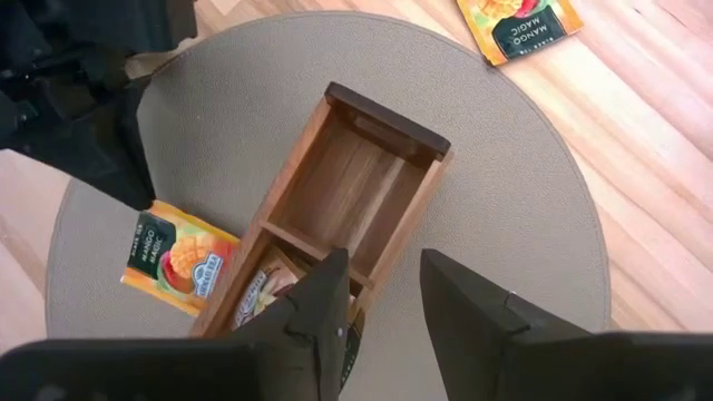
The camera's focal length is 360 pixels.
Question for the scene: gripper goes 6 inches ahead in its facing direction — is the orange mango tea sachet located at [179, 262] still beyond it?
Options: Yes | No
=> No
Question for the scene: gripper goes 8 inches ahead in its facing direction — is the wooden tray located at [368, 179] still beyond it?
Options: No | Yes
=> No
How far must I translate sideways so my jaws align with the orange mango tea sachet located at [179, 262]?
Options: 5 inches to the right | 5 inches to the left
=> 5 inches to the left
